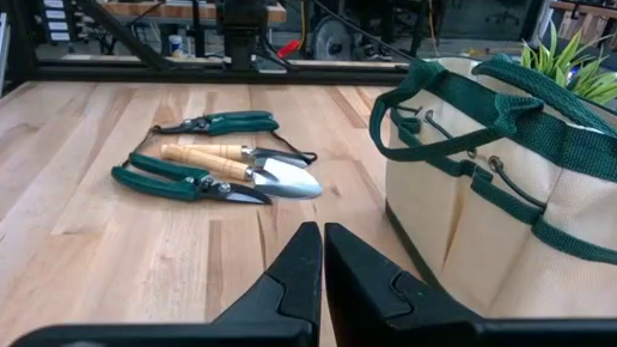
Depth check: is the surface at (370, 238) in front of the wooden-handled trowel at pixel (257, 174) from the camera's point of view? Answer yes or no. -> yes
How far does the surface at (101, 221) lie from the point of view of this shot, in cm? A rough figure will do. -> Maybe 33 centimeters.
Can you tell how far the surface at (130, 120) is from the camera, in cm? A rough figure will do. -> Its depth is about 52 centimeters.
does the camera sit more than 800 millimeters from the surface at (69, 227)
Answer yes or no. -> no
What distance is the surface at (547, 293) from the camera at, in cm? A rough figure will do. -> The camera is 22 centimeters from the surface at (547, 293).
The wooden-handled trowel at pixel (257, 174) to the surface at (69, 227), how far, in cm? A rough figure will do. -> Close to 18 centimeters.
